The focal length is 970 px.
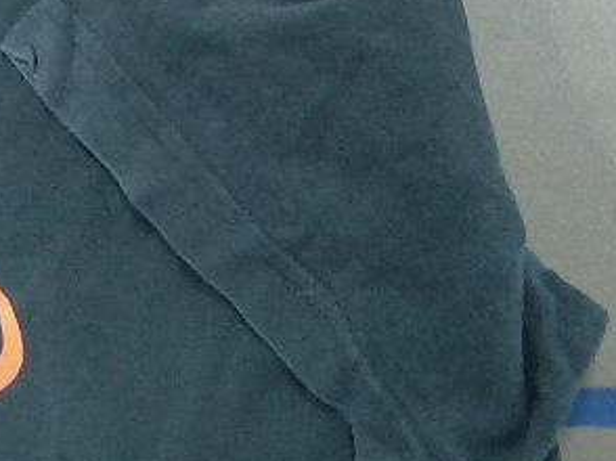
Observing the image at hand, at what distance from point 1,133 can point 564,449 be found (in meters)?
0.184

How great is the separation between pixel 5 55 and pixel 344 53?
0.116 m

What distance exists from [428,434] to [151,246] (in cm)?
9.6

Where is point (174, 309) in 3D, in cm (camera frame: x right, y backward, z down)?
(-3.8, -27.5, 2.2)

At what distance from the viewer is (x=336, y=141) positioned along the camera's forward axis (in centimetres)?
24.6

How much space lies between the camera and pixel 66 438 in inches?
11.03

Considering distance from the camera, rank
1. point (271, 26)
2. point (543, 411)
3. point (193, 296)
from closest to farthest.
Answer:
point (543, 411), point (271, 26), point (193, 296)

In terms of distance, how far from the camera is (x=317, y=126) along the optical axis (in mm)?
248

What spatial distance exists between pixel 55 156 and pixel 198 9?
65mm

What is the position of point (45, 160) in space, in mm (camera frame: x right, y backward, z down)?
(-80, -289, -21)

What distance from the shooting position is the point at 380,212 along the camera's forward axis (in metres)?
0.241

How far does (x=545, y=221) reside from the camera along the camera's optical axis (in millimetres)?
258

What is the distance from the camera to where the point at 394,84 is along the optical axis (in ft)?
0.788

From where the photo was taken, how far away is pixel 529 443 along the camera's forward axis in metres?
0.231

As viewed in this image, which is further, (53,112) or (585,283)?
(53,112)

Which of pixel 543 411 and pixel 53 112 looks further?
pixel 53 112

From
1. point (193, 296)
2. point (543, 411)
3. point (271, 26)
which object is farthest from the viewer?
point (193, 296)

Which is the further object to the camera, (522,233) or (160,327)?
(160,327)

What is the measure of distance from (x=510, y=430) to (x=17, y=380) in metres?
0.143

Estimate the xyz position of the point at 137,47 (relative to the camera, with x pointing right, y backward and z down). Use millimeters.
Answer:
(-49, -275, -53)

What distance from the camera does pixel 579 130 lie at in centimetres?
25.8

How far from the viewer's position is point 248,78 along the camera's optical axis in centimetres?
25.7

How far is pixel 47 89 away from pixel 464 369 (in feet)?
0.489
